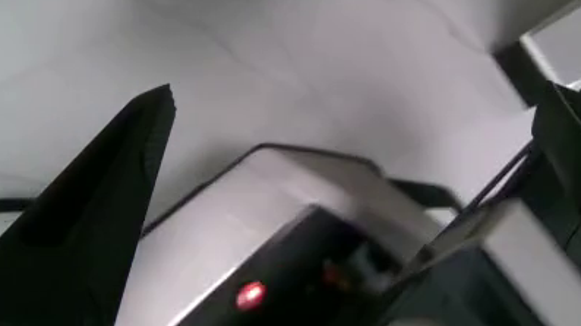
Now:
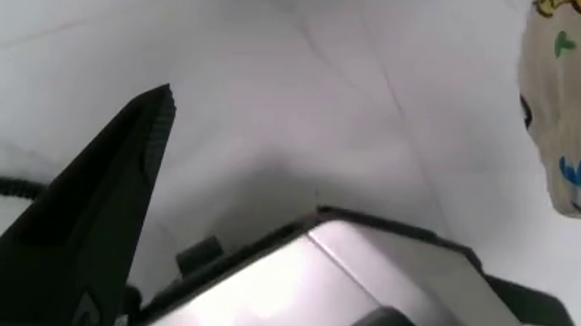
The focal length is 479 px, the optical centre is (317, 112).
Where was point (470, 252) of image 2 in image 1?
[370, 162]
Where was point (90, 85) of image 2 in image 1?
[56, 115]
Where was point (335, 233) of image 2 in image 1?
[267, 158]
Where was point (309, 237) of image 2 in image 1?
[247, 164]
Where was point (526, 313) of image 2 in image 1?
[425, 200]
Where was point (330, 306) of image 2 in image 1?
[270, 209]
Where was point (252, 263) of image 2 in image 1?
[207, 188]
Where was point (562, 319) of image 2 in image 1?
[453, 200]
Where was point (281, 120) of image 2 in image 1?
[219, 116]
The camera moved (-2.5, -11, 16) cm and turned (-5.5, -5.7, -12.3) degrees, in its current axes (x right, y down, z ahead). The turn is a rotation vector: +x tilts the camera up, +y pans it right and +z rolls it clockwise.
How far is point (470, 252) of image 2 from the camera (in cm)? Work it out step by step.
Match in image 1: (370, 162)
Lens distortion: small
Without the rotation = (370, 162) rotated by (5.5, 5.7, 12.3) degrees = (411, 132)
Disparity in y = 132 - 252 = -120 px
Pixels from centre = 132 - 112 = 20 px
Depth = (focal length * move down - pixels from centre * move ahead) / disparity = (479 * (-11) - 20 * 16) / (-120) = (-5269 - 320) / (-120) = -5589 / (-120) = 46.6 cm
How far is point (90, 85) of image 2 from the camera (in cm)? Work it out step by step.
Match in image 1: (56, 115)
Lens distortion: small
Without the rotation = (56, 115) rotated by (5.5, 5.7, 12.3) degrees = (122, 21)
Disparity in y = 21 - 85 = -64 px
Pixels from centre = 21 - 112 = -91 px
Depth = (focal length * move down - pixels from centre * move ahead) / disparity = (479 * (-11) - (-91) * 16) / (-64) = (-5269 - (-1456)) / (-64) = -3813 / (-64) = 59.6 cm
